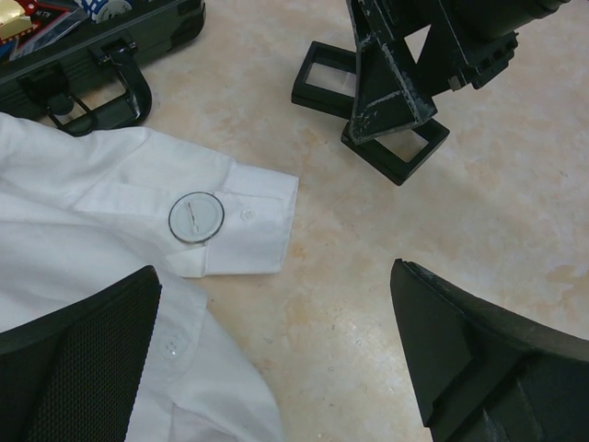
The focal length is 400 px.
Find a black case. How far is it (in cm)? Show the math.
Position in the image: (30, 87)
Edges: (65, 37), (89, 132)
Apparent size = sqrt((89 - 65)**2 + (132 - 37)**2) = 98 px
Physical size ~ 8.0 cm
Depth = focal length * physical size / apparent size = 400 * 8.0 / 98 = 32.7 cm
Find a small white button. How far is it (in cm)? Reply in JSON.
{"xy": [171, 344], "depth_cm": 20.8}
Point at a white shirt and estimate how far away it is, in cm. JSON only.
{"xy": [28, 207], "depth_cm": 27.3}
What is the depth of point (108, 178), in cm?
30.8
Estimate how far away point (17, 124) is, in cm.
27.9
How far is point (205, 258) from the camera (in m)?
0.292
